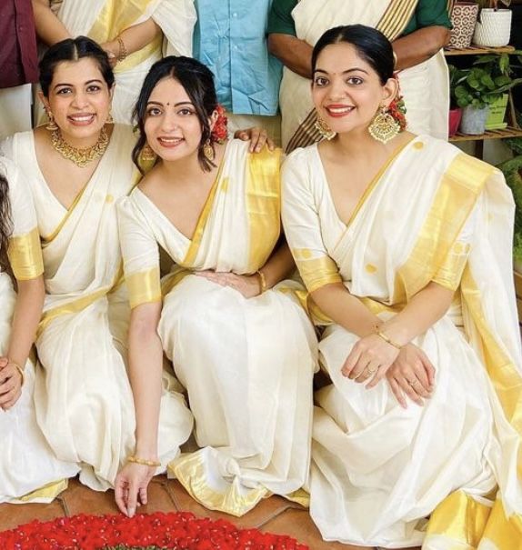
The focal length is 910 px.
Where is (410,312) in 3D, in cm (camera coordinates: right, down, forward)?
(38, 9, 228)

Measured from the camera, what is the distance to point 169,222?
249 cm

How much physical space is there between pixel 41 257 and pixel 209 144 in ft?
1.84

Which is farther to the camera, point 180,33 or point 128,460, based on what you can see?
point 180,33

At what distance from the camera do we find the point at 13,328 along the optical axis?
245 centimetres

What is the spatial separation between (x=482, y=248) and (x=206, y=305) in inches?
29.1

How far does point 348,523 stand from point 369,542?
0.24ft

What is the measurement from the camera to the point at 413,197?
2311 mm

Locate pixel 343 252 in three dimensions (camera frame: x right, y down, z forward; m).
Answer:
(0.22, -0.06, 2.39)

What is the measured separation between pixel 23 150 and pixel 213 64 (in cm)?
71

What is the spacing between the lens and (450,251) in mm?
2301

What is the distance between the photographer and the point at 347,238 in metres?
2.37

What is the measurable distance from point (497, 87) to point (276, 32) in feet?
3.87

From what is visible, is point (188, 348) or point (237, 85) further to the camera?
point (237, 85)

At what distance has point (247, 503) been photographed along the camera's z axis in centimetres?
232

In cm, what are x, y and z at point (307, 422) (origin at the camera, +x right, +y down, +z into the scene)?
(12, 39, 238)

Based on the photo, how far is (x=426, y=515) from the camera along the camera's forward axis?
2.17m

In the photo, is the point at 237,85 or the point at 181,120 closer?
the point at 181,120

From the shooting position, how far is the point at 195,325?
2.35m

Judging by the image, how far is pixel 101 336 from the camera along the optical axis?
246 centimetres

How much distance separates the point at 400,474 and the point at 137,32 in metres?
1.54
